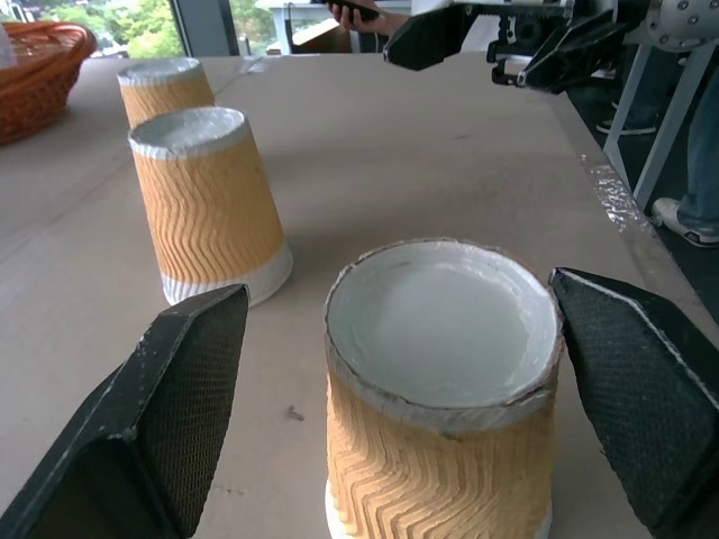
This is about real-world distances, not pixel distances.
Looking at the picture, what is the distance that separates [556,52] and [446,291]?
181mm

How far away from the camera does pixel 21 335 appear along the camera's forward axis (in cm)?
21.3

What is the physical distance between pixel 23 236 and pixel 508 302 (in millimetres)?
316

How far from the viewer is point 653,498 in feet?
0.22

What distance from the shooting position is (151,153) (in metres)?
0.18

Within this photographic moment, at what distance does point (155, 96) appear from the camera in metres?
0.28

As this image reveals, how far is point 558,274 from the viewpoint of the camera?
0.10 metres

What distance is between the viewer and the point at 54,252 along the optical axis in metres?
0.27

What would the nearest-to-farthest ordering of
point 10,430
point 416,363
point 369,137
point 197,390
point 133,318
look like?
point 197,390 → point 416,363 → point 10,430 → point 133,318 → point 369,137

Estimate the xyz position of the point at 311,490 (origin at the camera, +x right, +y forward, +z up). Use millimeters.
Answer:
(-17, 149, -75)

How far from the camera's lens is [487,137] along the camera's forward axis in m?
0.38

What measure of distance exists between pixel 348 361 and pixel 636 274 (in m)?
0.20

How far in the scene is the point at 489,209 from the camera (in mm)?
287

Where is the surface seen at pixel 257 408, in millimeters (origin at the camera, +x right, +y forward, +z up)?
(-41, 175, -55)

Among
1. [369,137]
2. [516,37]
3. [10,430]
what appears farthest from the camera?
[369,137]

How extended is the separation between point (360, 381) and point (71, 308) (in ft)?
0.67

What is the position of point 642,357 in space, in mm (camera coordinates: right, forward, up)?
(45, 70, -14)

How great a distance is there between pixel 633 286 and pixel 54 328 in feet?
0.81

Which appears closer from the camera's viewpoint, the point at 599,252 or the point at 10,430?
the point at 10,430

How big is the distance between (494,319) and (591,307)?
20mm

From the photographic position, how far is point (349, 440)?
10.3 centimetres

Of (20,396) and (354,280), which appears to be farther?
(20,396)

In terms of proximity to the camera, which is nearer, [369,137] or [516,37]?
[516,37]
